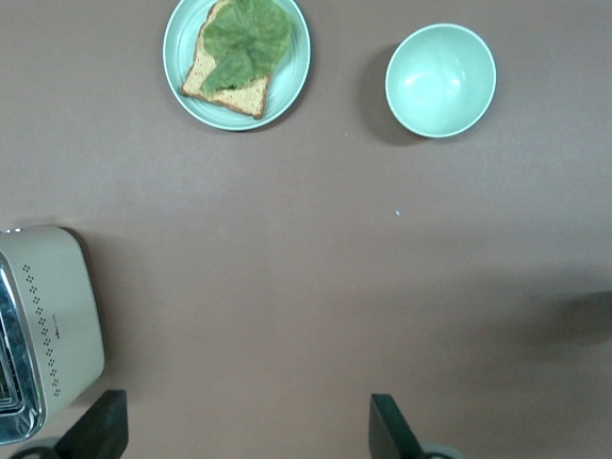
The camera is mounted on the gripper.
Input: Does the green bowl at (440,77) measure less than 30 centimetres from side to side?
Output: Yes.
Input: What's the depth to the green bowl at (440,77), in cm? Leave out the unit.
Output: 54.5
